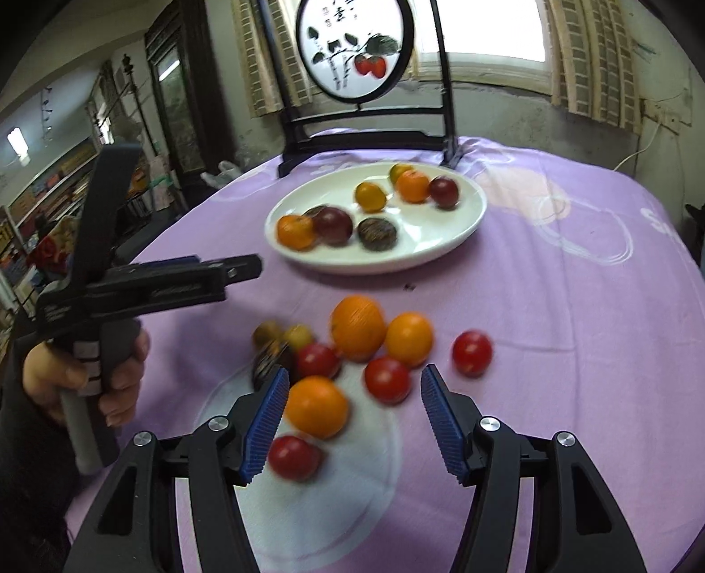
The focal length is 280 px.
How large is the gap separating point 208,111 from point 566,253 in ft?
5.551

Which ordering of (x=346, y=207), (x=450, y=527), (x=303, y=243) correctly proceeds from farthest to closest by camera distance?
(x=346, y=207) → (x=303, y=243) → (x=450, y=527)

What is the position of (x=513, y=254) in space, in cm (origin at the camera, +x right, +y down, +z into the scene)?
(16.1, -3.4, 24.3)

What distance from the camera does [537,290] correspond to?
0.205 metres

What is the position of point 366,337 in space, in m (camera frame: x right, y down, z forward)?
(0.009, 0.032, 0.174)

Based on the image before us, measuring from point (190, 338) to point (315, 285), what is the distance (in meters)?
0.140

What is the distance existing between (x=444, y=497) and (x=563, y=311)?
0.572 ft

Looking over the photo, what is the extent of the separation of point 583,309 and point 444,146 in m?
0.321

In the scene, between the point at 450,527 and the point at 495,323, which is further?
the point at 495,323

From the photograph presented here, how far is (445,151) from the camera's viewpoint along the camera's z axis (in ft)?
1.253

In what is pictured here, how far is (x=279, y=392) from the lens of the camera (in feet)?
0.342

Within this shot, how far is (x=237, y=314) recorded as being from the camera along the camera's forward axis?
0.254m

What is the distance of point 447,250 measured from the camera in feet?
0.739

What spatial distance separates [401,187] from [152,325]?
35.3 cm

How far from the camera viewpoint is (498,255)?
0.247 metres

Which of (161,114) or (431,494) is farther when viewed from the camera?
(161,114)

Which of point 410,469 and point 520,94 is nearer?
point 410,469

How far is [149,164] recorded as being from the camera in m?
1.492

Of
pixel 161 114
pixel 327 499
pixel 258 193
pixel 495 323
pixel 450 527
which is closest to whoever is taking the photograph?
pixel 450 527

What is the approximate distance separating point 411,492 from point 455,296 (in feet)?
0.513

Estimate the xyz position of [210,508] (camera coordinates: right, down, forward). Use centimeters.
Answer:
(-3.2, 4.8, 4.0)

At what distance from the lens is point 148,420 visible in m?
0.176

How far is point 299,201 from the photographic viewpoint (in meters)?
0.368
